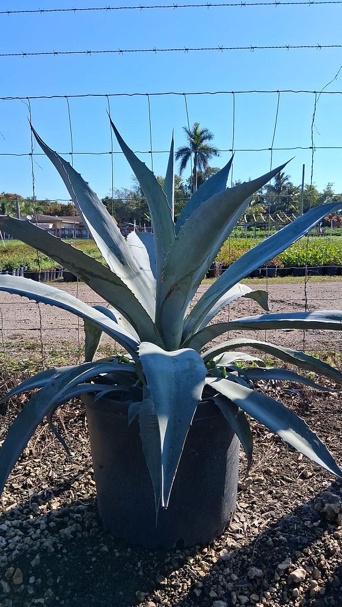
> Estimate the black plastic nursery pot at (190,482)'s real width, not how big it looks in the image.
Best guess: 0.44 m.
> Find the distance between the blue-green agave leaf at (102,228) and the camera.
About 1.81 m from the camera.
